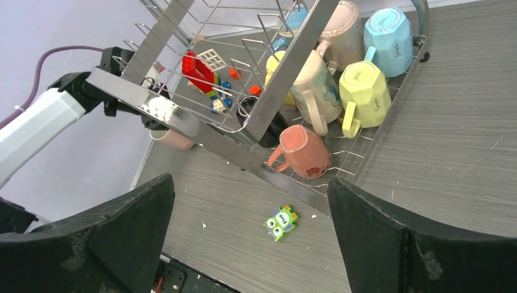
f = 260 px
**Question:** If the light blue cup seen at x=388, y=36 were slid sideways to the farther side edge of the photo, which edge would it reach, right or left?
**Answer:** Left.

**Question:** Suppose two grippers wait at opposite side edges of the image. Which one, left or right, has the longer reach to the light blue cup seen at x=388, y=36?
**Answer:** Left.

